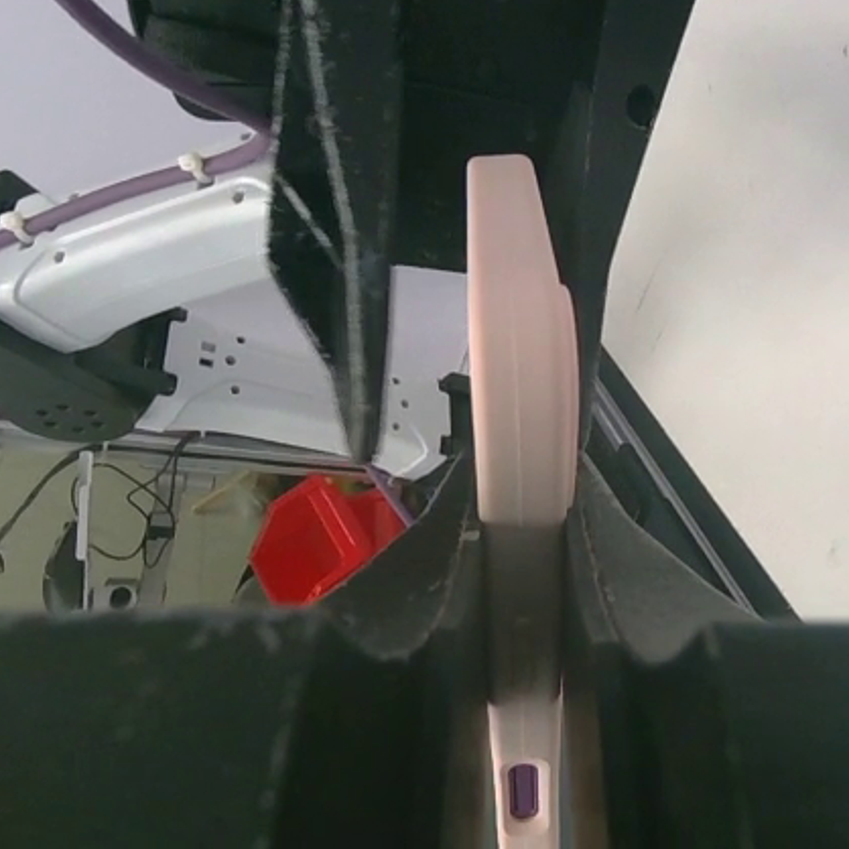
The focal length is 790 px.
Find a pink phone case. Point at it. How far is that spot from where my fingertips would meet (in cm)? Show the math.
Where the fingertips would meet: pixel (529, 466), depth: about 14.9 cm
Pink phone case: pixel (518, 382), depth: about 9.9 cm
Forward = object depth - fingertip depth = 9.9 - 14.9 = -5.0 cm
Right of the fingertips: about -0.1 cm
Down from the fingertips: about -1.6 cm
Straight-line distance = sqrt(forward^2 + right^2 + down^2) = sqrt((-5.0)^2 + (-0.1)^2 + (-1.6)^2) = 5.3 cm
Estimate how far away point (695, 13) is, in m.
0.61
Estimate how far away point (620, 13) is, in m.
0.17
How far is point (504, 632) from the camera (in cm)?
11.3
